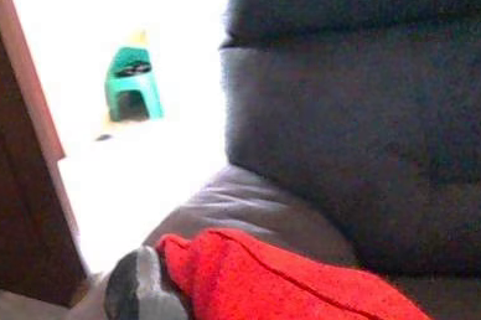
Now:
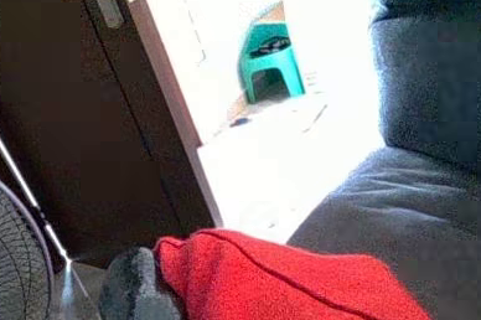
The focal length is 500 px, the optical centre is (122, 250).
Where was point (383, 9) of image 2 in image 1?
[228, 38]
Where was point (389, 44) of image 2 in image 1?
[232, 70]
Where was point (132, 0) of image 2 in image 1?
out of view
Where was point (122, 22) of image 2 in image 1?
out of view
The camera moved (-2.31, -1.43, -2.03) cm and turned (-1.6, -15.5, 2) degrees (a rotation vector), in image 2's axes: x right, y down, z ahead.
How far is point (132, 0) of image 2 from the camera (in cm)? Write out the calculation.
Match in image 1: out of view, so can't triangulate
Depth by eye ≈ 106.8 cm
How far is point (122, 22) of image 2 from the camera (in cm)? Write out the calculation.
Match in image 1: out of view, so can't triangulate
Depth by eye ≈ 110.9 cm
